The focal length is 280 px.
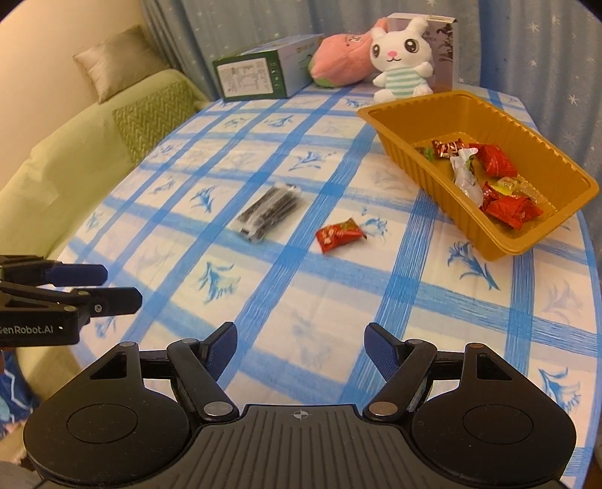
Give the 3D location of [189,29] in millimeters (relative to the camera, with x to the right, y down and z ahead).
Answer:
(-566, -1195, 1008)

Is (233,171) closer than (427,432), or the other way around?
(427,432)

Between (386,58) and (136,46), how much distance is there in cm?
150.1

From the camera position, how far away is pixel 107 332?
27.7 centimetres

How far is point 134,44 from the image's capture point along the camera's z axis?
1.030 meters

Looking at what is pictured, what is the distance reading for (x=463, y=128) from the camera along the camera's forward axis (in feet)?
1.203

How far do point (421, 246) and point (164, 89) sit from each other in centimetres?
143.8

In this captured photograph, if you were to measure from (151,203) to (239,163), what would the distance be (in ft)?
0.540

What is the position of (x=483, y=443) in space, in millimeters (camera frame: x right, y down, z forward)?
(38, 37, 39)

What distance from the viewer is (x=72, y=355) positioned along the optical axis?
10.44 inches

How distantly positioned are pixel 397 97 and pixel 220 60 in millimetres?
444

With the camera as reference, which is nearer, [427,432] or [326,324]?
[427,432]

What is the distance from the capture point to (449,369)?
0.078 m

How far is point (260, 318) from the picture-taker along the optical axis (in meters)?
0.256

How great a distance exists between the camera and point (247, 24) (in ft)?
2.801

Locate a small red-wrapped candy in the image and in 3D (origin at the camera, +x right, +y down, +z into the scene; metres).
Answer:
[339, 234], at (0.040, -0.026, 0.278)

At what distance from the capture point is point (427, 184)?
0.291 meters

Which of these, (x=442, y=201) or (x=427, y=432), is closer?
(x=427, y=432)

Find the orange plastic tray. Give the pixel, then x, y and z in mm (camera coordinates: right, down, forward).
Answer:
[534,240], at (191, -16, 170)
